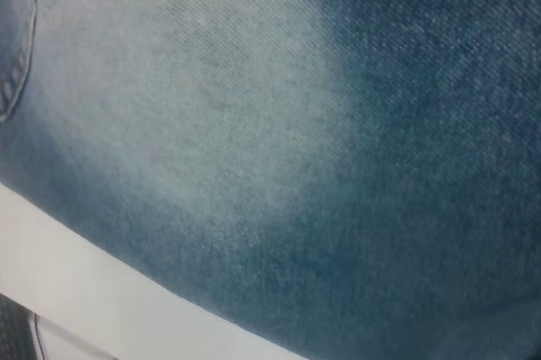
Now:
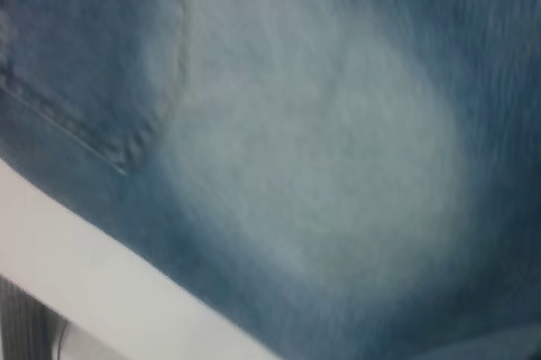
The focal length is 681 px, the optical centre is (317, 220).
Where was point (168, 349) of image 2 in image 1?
[92, 310]
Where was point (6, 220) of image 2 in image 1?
out of view
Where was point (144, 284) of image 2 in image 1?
[57, 242]
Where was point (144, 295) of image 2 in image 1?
[59, 254]
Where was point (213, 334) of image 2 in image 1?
[133, 290]
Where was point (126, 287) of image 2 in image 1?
[40, 247]
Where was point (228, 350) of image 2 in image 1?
[150, 306]
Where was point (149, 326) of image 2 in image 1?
[70, 288]
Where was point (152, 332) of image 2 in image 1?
[73, 294]
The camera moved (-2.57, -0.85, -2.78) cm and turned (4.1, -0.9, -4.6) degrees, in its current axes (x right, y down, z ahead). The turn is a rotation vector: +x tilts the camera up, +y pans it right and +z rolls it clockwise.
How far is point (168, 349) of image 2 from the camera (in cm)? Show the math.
Same point in image 1: (92, 310)
Lens distortion: small
Without the rotation = (92, 310) rotated by (-4.1, 0.9, 4.6) degrees = (93, 341)
Disparity in x = 93 - 168 = -75 px
Pixels from centre = 93 - 317 = -224 px
Depth = (focal length * move right - pixels from centre * move ahead) / disparity = (681 * (-2.57) - (-224) * (-2.78)) / (-75) = (-1750.17 - 622.72) / (-75) = -2372.89 / (-75) = 31.6 cm
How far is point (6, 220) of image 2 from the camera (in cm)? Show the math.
Same point in image 1: out of view, so can't triangulate
Estimated depth ~ 38.0 cm
